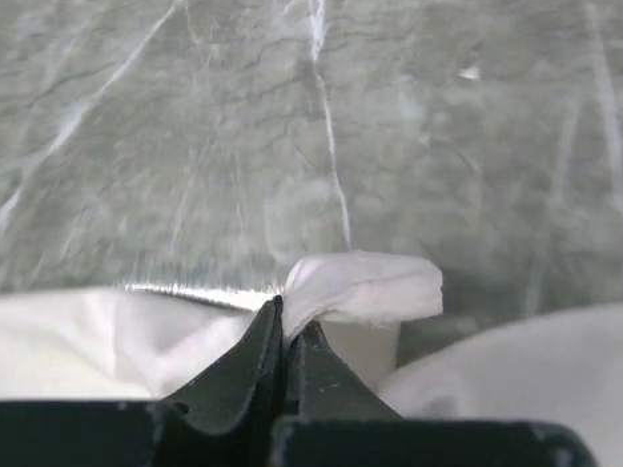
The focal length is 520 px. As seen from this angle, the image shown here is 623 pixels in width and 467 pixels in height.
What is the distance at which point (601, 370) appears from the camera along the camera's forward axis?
17.0 cm

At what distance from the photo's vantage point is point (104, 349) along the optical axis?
18.8 cm

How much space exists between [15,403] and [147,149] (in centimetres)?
18.1

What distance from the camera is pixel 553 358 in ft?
0.568

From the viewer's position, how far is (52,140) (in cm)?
21.0

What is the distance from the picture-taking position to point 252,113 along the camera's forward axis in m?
0.201

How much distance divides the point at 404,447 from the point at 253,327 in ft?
0.296

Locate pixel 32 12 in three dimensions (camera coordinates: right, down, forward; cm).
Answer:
(-11.6, -9.2, 21.9)

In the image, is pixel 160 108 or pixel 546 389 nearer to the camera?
pixel 546 389

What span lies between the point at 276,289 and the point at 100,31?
0.421ft

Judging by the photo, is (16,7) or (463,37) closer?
(463,37)

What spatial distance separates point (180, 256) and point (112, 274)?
0.028m

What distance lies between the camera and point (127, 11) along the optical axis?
21.4cm

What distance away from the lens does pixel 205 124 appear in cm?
20.3

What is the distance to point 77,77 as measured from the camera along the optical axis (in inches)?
8.37

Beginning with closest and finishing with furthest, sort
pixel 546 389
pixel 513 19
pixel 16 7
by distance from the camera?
pixel 546 389
pixel 513 19
pixel 16 7

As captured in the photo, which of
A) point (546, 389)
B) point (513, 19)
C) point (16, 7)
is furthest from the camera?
point (16, 7)

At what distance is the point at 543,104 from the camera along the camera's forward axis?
188mm

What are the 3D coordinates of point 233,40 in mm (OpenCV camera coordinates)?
(-30, -75, 206)

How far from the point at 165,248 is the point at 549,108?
150mm

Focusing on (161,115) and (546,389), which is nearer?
(546,389)

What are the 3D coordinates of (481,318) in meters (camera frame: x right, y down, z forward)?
(0.059, 0.030, 0.180)

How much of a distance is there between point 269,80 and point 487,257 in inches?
4.12
